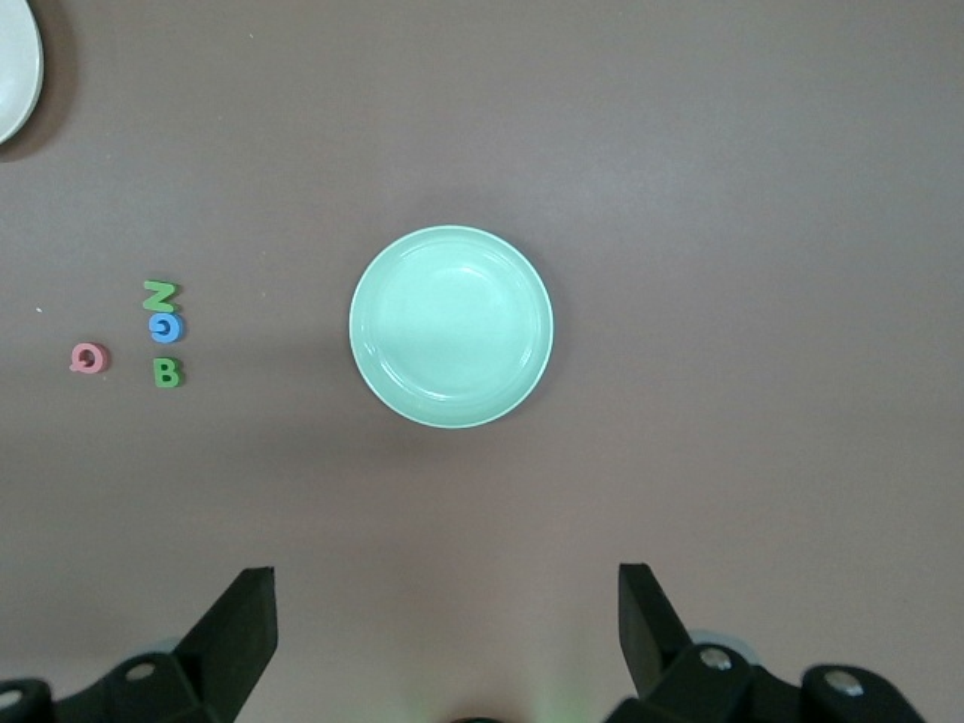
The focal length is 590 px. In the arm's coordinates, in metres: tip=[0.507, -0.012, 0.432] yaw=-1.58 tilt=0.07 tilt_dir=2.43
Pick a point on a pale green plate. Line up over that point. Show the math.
Pale green plate: pixel (451, 327)
Spot straight below the gripper: (491, 349)
Gap right in the picture ≈ -0.040 m
Gap up in the picture ≈ 0.023 m
Picture right, in the arm's axes = (cos(yaw), sin(yaw)) = (cos(-1.58), sin(-1.58)) = (-0.009, -1.000)
Picture up, in the arm's axes = (-sin(yaw), cos(yaw)) = (1.000, -0.009)
Move = gap right · picture right + gap up · picture up = -0.040 · (-0.009, -1.000) + 0.023 · (1.000, -0.009) = (0.023, 0.040) m
Goal = tip + move = (0.507, -0.012) + (0.023, 0.040) = (0.530, 0.028) m
Distance to move = √(0.023² + 0.040²) = 0.046 m
Lined up before moving (within 0.02 m)? 0.046 ≥ 0.02, so no
